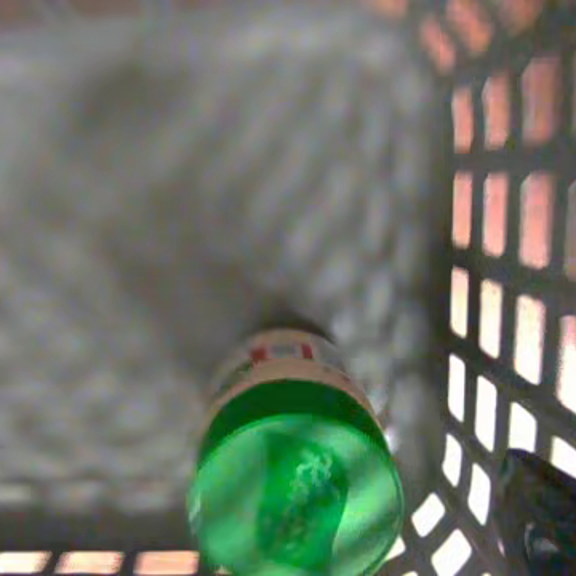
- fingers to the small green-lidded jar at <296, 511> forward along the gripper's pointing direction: 41 millimeters
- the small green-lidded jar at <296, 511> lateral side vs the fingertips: Right
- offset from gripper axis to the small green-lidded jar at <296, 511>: 20 millimeters right, 54 millimeters down
